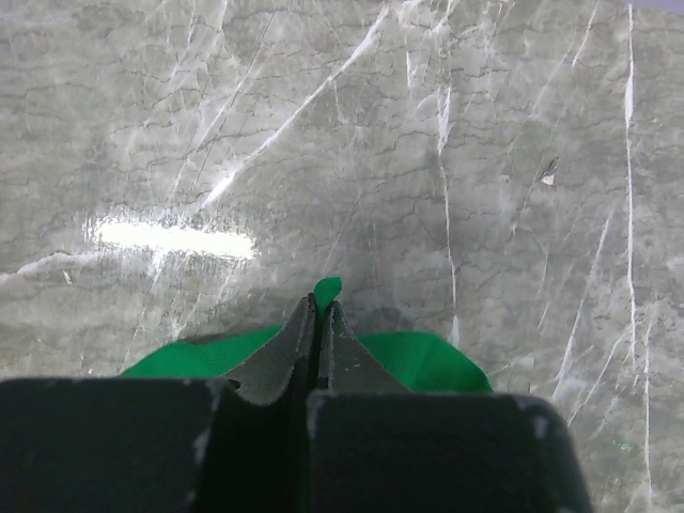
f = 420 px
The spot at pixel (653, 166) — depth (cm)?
21.4
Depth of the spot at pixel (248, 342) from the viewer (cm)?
18.7
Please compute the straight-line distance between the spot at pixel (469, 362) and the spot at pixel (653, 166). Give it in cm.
14.0
